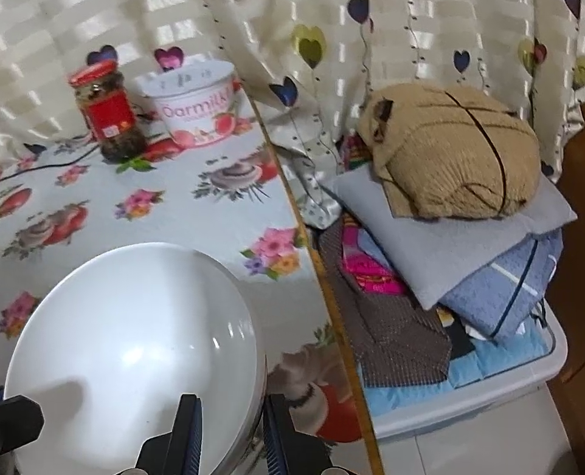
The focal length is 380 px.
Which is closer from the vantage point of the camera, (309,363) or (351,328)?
(309,363)

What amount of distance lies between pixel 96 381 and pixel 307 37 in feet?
1.837

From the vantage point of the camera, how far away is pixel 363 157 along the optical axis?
66.2 cm

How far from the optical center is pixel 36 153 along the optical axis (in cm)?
54.5

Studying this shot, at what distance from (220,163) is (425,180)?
10.29 inches

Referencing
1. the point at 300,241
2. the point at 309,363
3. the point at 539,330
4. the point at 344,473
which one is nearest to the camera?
the point at 344,473

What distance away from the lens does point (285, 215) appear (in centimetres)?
32.3

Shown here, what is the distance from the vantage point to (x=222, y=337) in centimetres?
14.8

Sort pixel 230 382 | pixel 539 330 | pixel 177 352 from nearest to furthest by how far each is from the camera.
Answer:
1. pixel 230 382
2. pixel 177 352
3. pixel 539 330

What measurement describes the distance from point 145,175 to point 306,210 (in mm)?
312

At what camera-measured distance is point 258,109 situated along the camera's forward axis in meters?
0.552

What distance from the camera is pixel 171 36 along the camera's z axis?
49.6cm

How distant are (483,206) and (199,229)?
1.207 ft

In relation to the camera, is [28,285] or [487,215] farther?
[487,215]

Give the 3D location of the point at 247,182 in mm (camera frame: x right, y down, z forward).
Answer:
(-45, -56, 377)

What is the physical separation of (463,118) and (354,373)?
44.4 centimetres

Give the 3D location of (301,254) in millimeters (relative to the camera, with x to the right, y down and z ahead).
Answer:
(7, 13, 286)

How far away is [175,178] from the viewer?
0.405m

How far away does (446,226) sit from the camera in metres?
0.513

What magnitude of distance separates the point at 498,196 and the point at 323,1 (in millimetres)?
359

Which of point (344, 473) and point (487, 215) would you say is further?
point (487, 215)

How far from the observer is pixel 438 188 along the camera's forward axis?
0.458 meters

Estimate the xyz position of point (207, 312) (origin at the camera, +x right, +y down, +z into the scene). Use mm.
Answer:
(-35, 31, 151)
